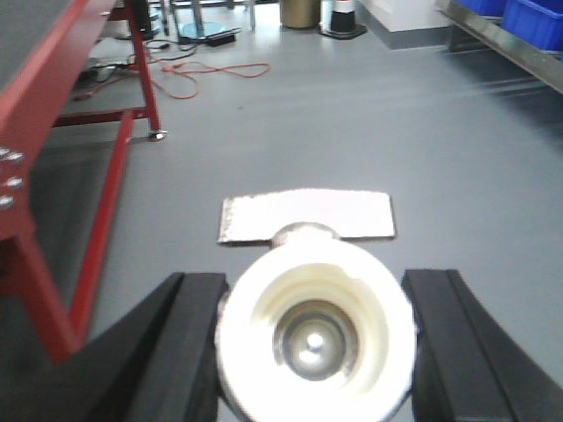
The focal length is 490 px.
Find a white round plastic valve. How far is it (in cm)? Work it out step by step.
Location: (316, 333)
Edges: (216, 329), (415, 329)
Size in pixels = 415 - 216 = 199 px
Physical size ≈ 3.8 cm
Distance from the camera = focal length × physical size / size in pixels = 490 × 3.8 / 199 = 9.4 cm
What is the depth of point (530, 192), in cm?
189.5
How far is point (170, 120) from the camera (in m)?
2.299
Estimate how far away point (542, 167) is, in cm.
201.3
